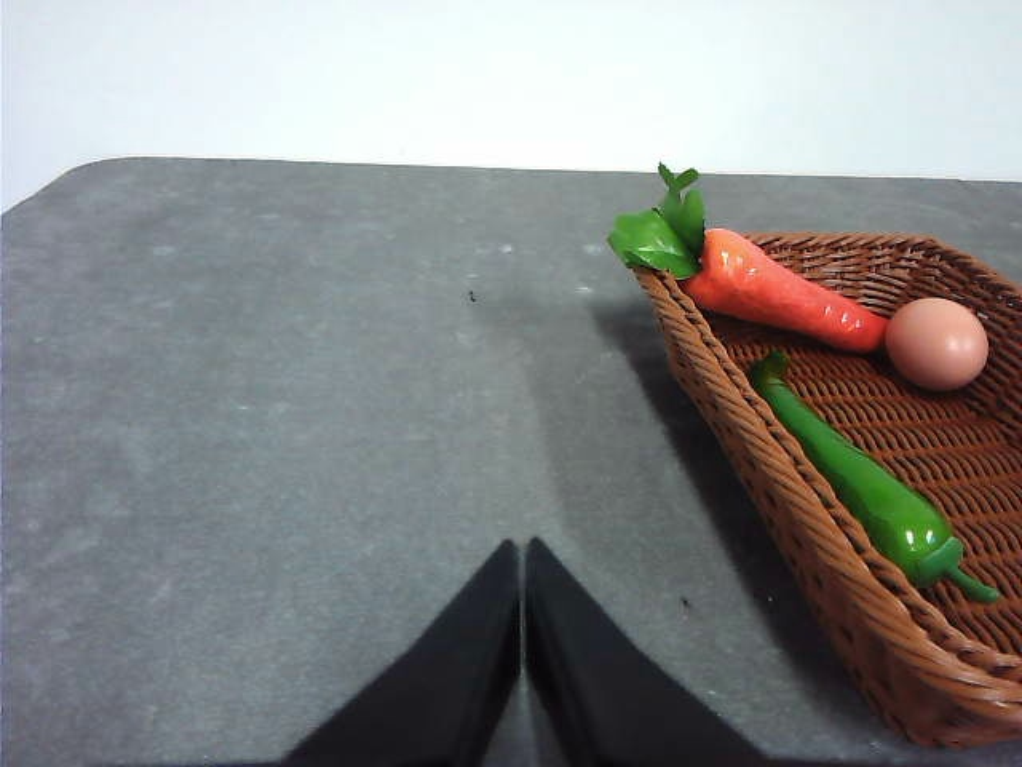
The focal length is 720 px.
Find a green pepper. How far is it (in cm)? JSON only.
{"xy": [911, 531], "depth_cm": 24.6}
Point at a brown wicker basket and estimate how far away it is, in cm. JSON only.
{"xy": [931, 655], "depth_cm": 17.2}
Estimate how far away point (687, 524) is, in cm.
30.2
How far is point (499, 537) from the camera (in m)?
0.290
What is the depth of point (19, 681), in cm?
22.5
